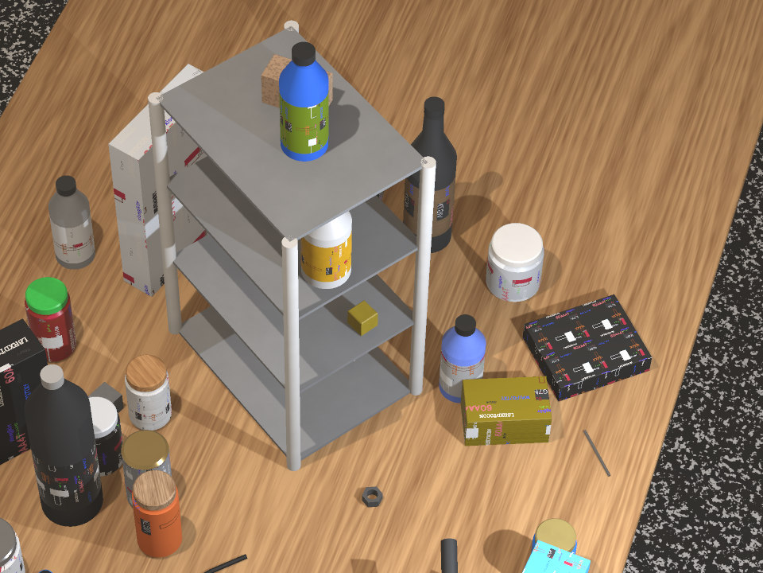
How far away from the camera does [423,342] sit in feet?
10.779

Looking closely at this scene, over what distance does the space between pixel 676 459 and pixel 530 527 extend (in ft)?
3.165

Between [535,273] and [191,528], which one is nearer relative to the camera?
[191,528]

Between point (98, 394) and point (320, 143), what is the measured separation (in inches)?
23.70

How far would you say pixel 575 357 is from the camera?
338.9 centimetres

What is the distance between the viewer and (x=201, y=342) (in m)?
3.429

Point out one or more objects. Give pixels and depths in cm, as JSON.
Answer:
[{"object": "bottle", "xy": [71, 225], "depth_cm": 343.1}, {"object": "box", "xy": [586, 347], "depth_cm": 340.1}]

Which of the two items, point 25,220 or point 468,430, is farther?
point 25,220

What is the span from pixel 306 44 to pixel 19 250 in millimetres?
852

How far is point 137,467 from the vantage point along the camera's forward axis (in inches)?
124.33

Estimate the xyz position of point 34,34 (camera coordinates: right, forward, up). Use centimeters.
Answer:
(-72.0, 476.6, 52.2)

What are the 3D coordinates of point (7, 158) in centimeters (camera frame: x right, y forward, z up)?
(-59.4, 364.6, 20.2)

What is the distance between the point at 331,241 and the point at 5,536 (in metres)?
0.609

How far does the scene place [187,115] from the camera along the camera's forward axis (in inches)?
118.99

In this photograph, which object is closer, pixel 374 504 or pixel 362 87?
pixel 374 504

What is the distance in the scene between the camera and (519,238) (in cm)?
344.3

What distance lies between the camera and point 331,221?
2.978 m

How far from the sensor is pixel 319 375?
3189 mm
